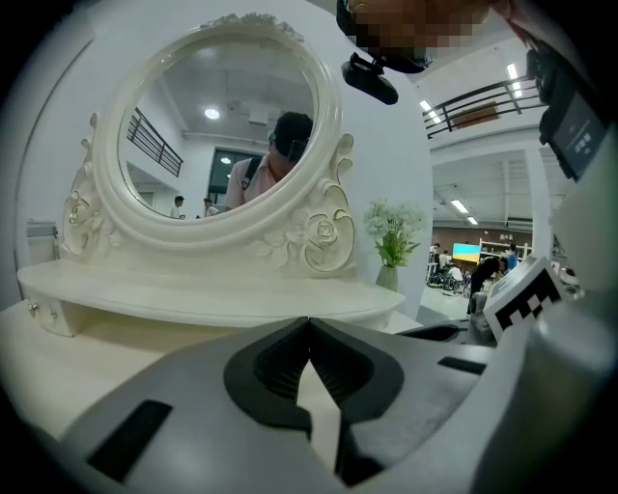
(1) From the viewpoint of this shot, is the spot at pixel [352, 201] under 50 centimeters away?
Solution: Yes
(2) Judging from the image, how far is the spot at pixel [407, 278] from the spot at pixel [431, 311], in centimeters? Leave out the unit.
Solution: 305.2
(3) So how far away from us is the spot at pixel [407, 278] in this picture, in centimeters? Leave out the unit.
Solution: 51.2
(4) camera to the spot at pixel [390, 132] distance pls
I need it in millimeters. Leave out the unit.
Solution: 402
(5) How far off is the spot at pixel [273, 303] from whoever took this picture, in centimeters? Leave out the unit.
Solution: 17.5
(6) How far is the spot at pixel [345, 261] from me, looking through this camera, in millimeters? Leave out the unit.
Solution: 307
